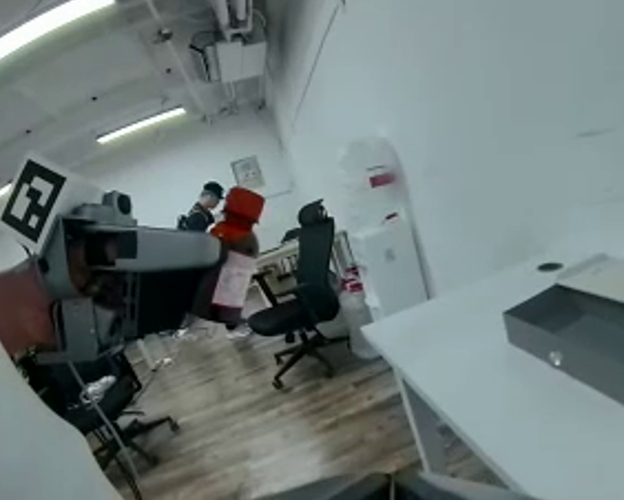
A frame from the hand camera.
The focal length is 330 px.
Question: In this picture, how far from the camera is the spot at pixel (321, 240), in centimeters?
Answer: about 206.9 centimeters

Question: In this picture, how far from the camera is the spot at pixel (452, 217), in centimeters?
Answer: about 119.4 centimeters

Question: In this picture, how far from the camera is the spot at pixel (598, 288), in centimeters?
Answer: about 34.7 centimeters

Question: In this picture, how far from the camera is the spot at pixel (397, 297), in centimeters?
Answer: about 160.6 centimeters

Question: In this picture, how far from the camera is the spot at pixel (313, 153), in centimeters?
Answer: about 304.7 centimeters

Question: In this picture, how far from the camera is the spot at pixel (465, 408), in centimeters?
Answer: about 33.4 centimeters

